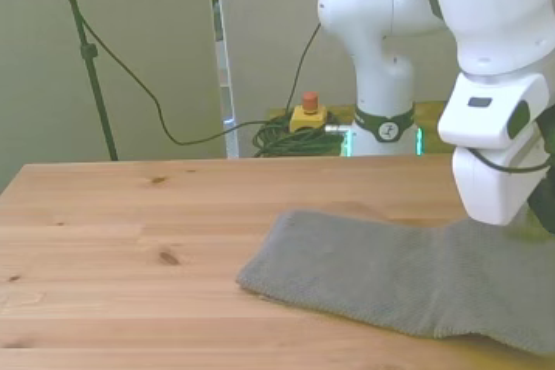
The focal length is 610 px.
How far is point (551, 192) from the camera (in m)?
0.594
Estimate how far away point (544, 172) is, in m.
0.580
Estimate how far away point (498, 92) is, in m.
0.501
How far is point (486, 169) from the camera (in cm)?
50.6
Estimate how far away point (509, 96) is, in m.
0.494
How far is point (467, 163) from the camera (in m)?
0.518
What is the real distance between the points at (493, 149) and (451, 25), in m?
0.106
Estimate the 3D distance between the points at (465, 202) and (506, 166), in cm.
4.6
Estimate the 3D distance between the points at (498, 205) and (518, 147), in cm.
5.6
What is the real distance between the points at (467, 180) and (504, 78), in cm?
8.9
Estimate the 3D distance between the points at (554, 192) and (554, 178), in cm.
1.4
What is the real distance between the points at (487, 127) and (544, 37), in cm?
8.3
